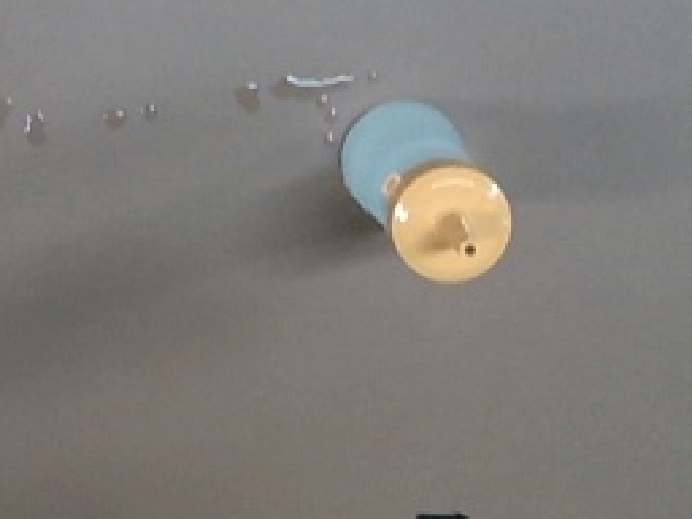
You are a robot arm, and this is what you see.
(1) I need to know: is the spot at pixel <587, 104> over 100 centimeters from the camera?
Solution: no
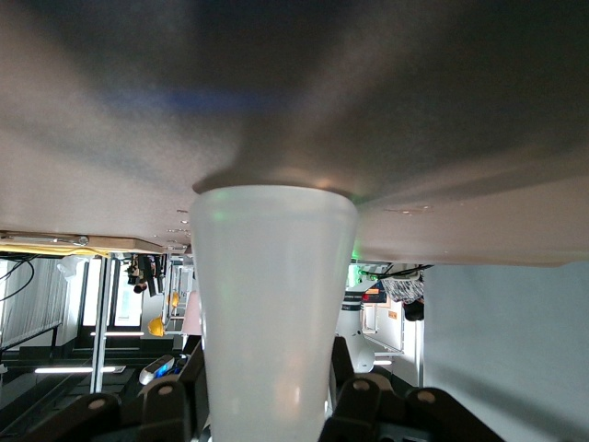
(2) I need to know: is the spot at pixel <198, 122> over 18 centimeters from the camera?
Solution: no
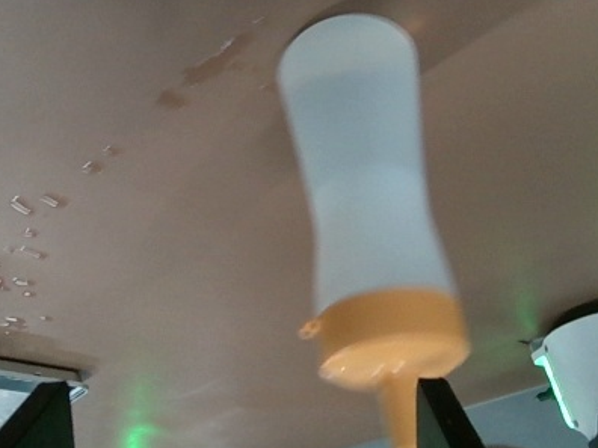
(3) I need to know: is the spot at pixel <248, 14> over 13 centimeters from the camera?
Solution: yes
